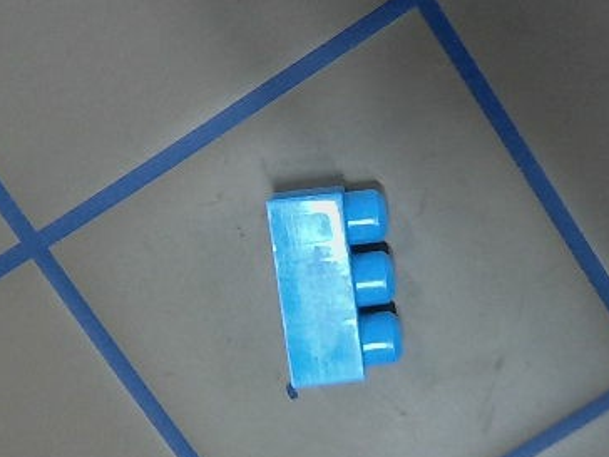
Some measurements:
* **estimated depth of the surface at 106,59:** 40 centimetres
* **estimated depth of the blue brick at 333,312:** 38 centimetres
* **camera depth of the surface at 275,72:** 40 centimetres
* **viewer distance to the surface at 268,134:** 40 centimetres
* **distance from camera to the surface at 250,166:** 41 centimetres
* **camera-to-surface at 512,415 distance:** 42 centimetres
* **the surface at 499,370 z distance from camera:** 41 centimetres
